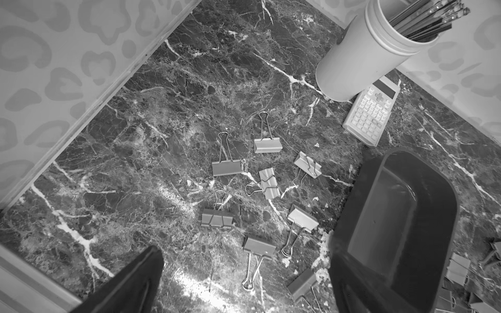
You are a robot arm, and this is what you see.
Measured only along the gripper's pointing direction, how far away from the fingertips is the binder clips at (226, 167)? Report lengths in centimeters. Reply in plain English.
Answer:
Roughly 20.5 cm ahead of the tips.
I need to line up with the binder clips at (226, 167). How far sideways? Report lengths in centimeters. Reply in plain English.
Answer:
3.2 cm left to line up with the binder clips at (226, 167).
